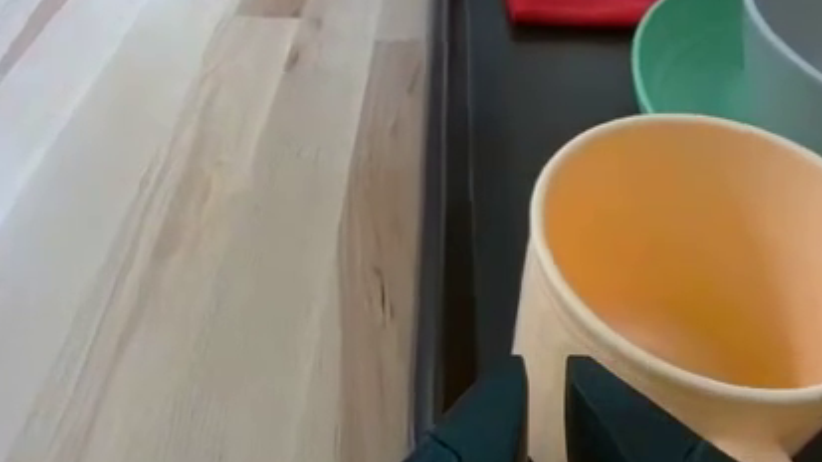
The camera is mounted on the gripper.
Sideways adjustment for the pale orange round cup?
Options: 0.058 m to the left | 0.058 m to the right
0.058 m to the right
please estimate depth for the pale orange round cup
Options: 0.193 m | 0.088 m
0.193 m
